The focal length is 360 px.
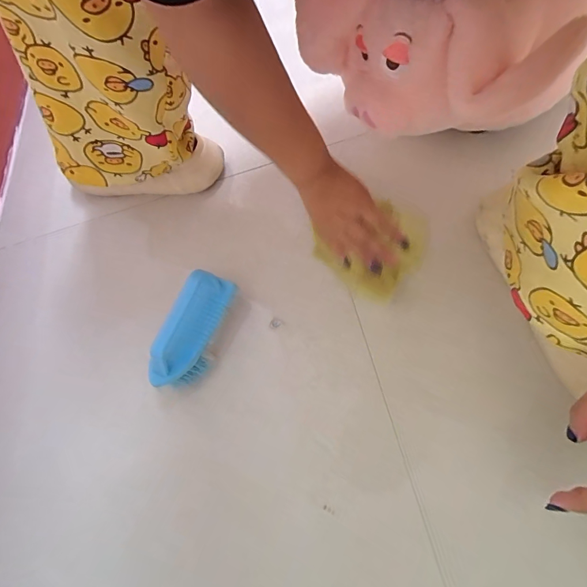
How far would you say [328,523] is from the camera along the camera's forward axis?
33.2 cm

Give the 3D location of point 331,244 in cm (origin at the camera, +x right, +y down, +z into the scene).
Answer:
(4.6, -5.9, 43.5)

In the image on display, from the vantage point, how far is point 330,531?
328mm

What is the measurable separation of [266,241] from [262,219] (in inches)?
1.42

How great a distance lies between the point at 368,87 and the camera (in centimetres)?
34.1

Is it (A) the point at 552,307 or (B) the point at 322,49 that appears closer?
(A) the point at 552,307

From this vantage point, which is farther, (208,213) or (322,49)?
(208,213)

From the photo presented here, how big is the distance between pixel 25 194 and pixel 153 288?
0.38 m

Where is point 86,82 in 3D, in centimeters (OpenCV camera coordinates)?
(-21.7, -22.1, 37.9)

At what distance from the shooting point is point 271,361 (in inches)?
16.37

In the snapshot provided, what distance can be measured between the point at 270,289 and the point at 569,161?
0.31 m

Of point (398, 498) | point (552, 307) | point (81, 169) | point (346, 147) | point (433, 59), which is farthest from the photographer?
point (346, 147)

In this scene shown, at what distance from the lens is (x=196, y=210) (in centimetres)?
55.1

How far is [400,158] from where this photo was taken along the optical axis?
50.9cm

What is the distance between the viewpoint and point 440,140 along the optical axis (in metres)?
0.49

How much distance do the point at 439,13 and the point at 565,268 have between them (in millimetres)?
220

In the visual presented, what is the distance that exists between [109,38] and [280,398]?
1.260 feet

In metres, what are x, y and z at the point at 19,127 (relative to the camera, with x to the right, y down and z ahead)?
(-0.553, -0.334, 0.728)

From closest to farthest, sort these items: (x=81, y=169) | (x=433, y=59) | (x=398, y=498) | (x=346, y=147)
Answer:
(x=433, y=59), (x=398, y=498), (x=81, y=169), (x=346, y=147)

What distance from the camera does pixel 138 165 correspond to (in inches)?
18.67

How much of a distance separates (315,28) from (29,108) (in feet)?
2.46

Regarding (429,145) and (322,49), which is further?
(429,145)

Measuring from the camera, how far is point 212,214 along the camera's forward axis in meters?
0.54
